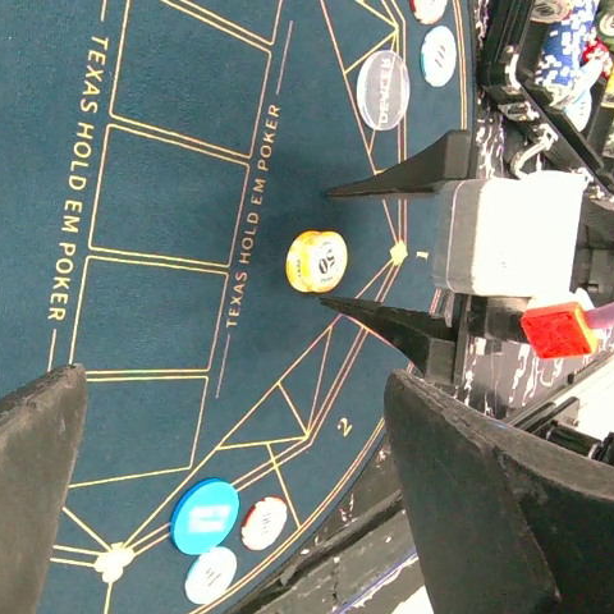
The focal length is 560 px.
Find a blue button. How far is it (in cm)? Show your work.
Location: (207, 508)
Edge pixels: (176, 545), (234, 487)
Size in pixels = √((234 − 176)² + (545 − 487)²) = 82 px
Actual size ≈ 5.1 cm
Depth = focal length × actual size / size in pixels = 560 × 5.1 / 82 = 34.8 cm
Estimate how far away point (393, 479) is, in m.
0.511
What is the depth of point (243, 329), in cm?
34.2
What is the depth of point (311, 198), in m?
0.353
